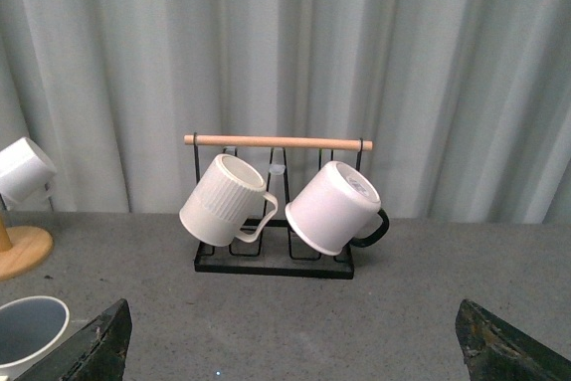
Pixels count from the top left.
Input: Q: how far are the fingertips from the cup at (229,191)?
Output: About 384 millimetres.
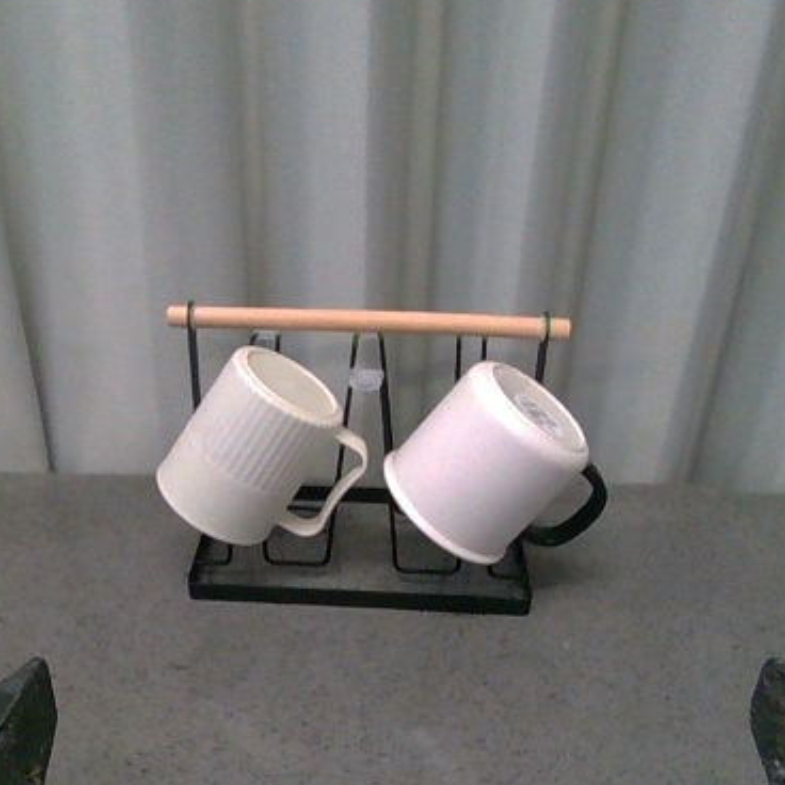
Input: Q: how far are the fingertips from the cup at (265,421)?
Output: About 384 millimetres.
